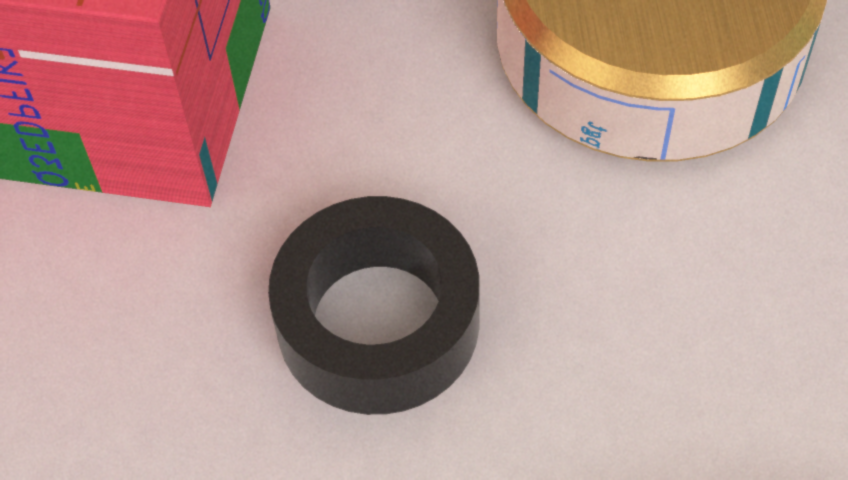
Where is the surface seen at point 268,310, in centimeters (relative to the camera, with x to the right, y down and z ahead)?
(-3.9, 1.8, 35.9)

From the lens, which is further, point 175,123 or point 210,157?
point 210,157

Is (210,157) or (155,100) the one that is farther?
(210,157)

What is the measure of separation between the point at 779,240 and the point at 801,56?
0.05 meters

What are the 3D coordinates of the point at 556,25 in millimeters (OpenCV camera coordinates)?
(33, -54, 360)

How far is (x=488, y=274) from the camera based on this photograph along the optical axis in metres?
0.36

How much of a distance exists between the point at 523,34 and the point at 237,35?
0.07 meters

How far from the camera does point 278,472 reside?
337 millimetres

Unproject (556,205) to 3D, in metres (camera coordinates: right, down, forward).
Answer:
(0.034, -0.009, 0.373)

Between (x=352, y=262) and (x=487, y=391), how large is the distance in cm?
4.7

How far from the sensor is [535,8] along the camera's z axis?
0.36m

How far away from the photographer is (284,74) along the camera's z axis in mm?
398

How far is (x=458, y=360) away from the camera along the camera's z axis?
1.117 ft

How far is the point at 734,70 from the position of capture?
0.35 metres

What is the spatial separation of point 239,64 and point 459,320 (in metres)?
0.10

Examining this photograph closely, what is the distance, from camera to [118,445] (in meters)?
0.34

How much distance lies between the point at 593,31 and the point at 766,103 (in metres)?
0.05

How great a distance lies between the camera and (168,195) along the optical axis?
1.226 ft

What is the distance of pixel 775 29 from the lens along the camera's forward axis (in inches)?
14.06

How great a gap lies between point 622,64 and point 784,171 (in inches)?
2.26
